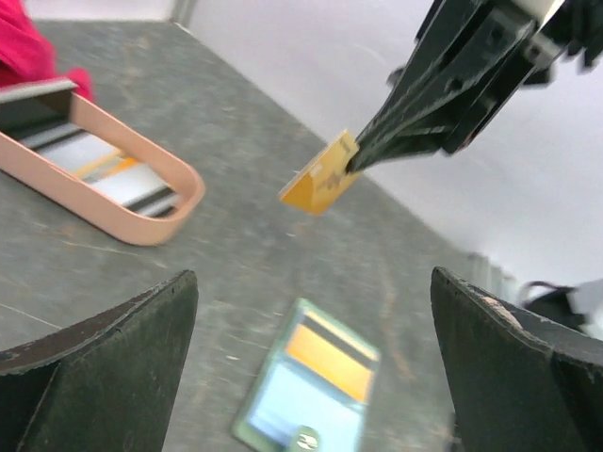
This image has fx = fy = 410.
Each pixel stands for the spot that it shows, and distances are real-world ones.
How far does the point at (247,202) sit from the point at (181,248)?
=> 123mm
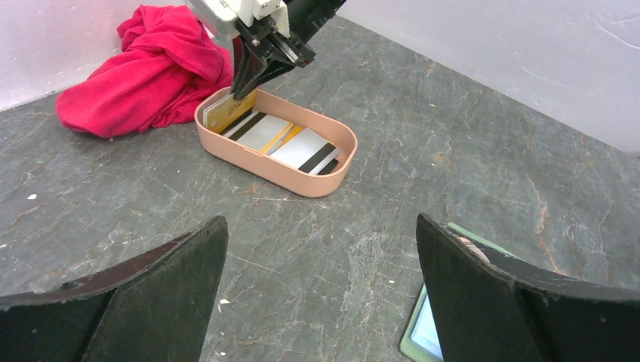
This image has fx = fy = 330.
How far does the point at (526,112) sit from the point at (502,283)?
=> 602mm
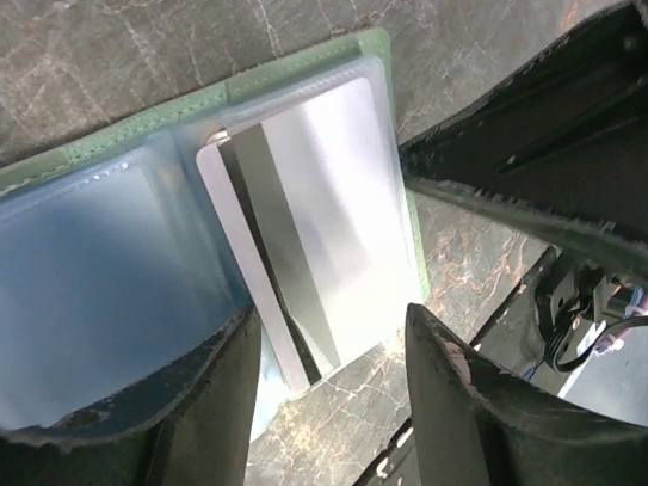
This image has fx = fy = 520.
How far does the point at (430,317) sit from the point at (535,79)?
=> 74mm
